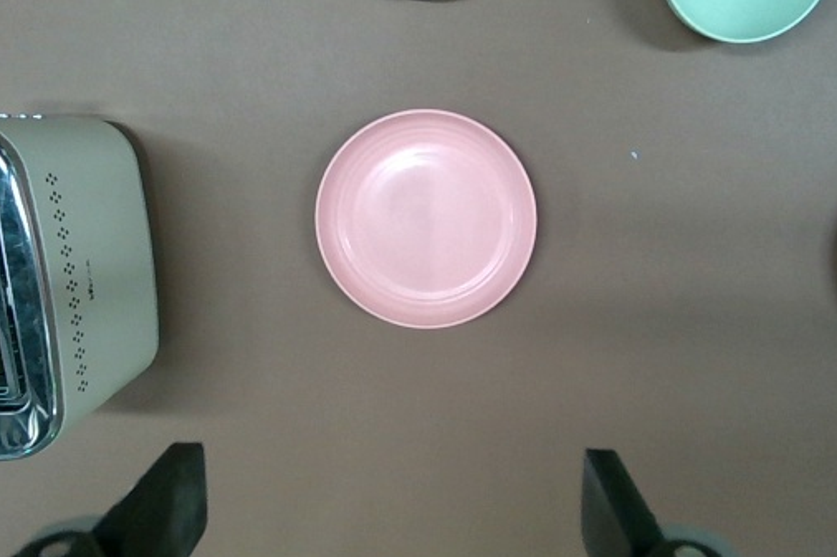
| finger-to-pink plate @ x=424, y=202 gap (cm) | 43.4 |
